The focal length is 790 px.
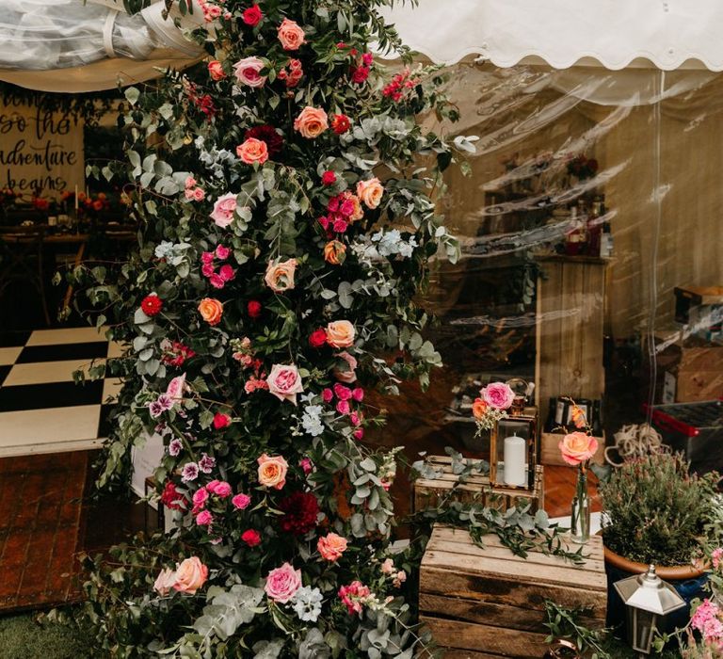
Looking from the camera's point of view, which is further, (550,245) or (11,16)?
(550,245)

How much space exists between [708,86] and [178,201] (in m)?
2.53

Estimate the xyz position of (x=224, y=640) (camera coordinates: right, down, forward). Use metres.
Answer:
(-0.34, 0.77, 1.95)

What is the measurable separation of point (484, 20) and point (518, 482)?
1623 millimetres

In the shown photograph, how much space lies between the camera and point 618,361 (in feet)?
12.0

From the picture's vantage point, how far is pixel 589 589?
7.13 ft

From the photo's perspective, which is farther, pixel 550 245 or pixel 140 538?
pixel 550 245

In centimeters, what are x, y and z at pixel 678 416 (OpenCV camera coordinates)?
(147, 40, 365)

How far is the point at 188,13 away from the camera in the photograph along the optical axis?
7.76 ft

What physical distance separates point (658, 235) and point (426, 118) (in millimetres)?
1218

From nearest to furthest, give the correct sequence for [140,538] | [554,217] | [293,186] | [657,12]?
[293,186] < [140,538] < [657,12] < [554,217]

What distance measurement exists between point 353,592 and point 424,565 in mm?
286

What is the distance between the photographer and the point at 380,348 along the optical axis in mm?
2264

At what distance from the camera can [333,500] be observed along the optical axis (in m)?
2.17

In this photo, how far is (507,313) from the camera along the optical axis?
11.9ft

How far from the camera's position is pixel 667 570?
102 inches

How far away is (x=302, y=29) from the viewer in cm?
201

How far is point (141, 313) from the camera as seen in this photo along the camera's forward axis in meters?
2.03

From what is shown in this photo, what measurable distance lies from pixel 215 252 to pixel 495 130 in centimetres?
175

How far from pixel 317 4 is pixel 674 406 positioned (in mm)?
2568

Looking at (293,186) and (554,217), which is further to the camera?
(554,217)

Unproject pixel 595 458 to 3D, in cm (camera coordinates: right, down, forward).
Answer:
(109, 60, 367)

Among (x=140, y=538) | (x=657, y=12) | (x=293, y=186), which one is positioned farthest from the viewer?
(x=657, y=12)
